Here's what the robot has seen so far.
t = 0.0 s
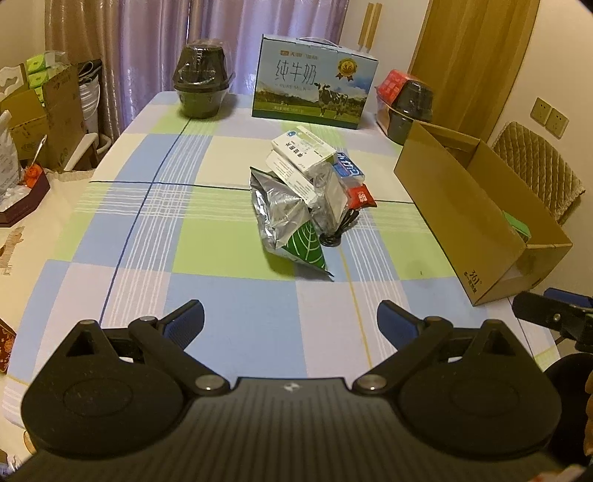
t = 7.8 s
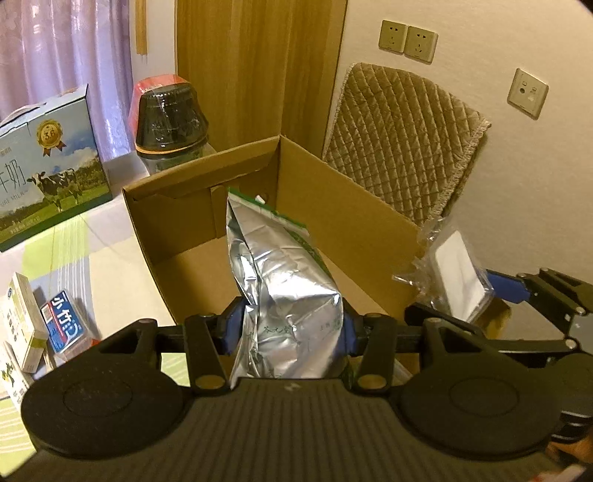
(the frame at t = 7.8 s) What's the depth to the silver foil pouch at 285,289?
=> 5.2in
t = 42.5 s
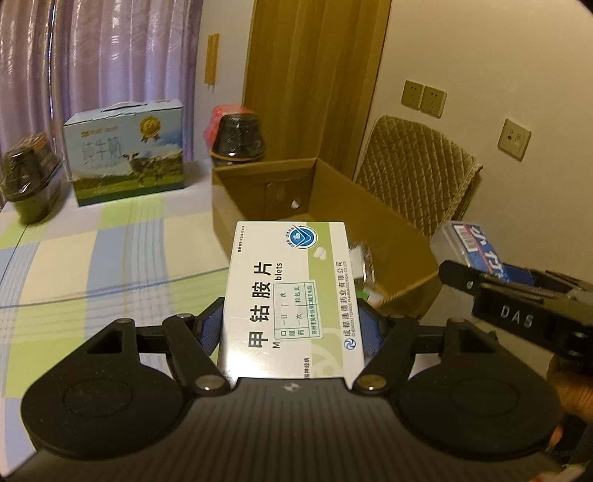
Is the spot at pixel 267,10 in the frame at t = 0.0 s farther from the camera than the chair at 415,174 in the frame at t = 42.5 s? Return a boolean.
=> true
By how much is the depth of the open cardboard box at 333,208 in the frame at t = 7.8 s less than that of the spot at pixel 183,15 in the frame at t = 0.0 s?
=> 26.6in
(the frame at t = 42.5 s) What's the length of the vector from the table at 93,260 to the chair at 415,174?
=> 33.2in
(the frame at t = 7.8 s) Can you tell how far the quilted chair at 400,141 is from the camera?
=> 24.5in
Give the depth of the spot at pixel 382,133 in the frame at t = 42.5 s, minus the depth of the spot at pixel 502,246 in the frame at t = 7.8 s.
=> 11.8in
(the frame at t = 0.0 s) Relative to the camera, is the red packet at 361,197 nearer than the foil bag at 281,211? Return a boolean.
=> false
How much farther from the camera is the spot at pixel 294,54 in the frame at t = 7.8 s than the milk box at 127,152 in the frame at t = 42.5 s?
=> 5.3in
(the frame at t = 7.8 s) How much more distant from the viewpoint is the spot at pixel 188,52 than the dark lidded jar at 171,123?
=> 4.2in
